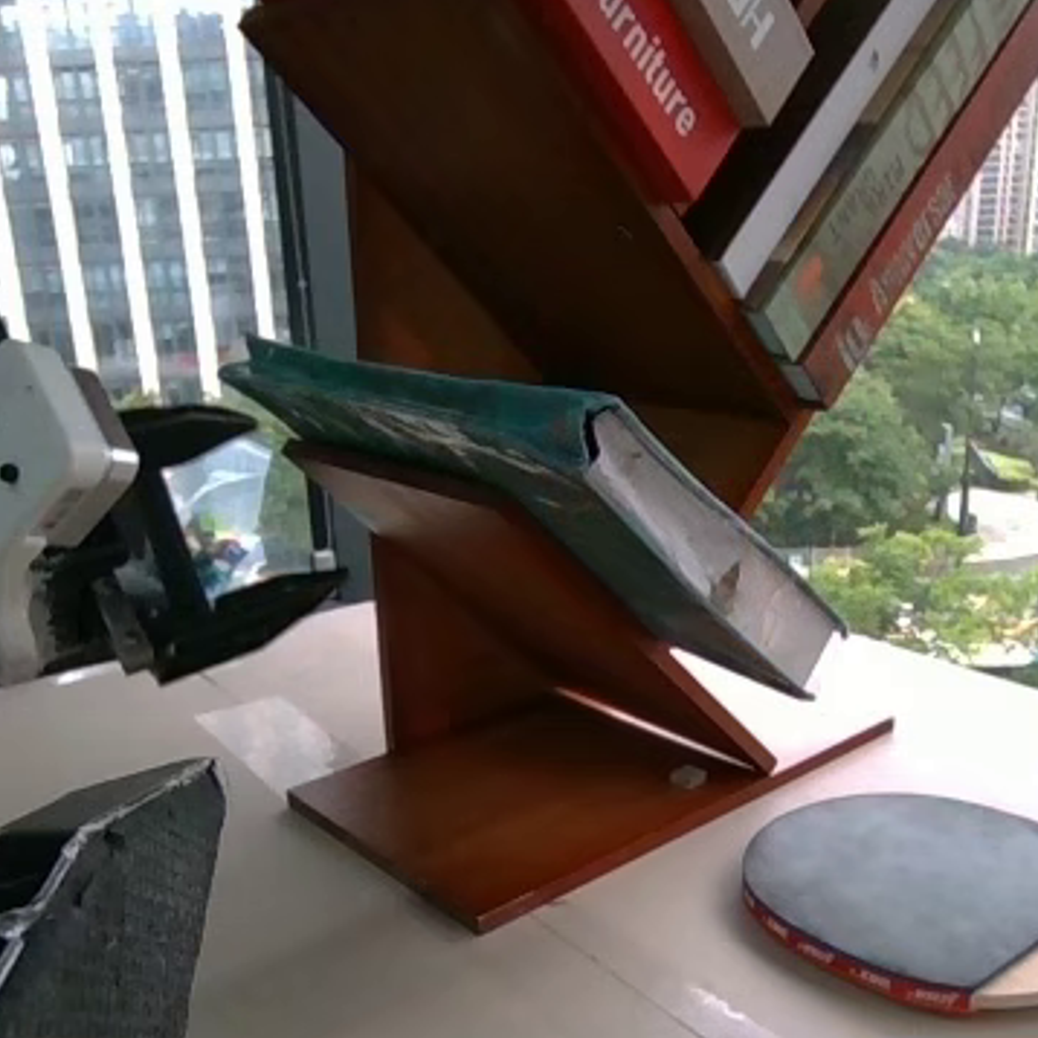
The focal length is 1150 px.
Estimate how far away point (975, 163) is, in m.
0.467
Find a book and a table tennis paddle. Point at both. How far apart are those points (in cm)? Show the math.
Book: at (572, 453), depth: about 32.2 cm
Table tennis paddle: at (937, 903), depth: about 41.3 cm
Gap across the image: about 19.9 cm
Depth gap = 41.3 - 32.2 = 9.1 cm
Straight-line distance = sqrt(gap across the image^2 + depth gap^2) = sqrt(19.9^2 + 9.1^2) = 21.9 cm
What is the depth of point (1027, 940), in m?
0.389
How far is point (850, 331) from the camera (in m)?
0.457
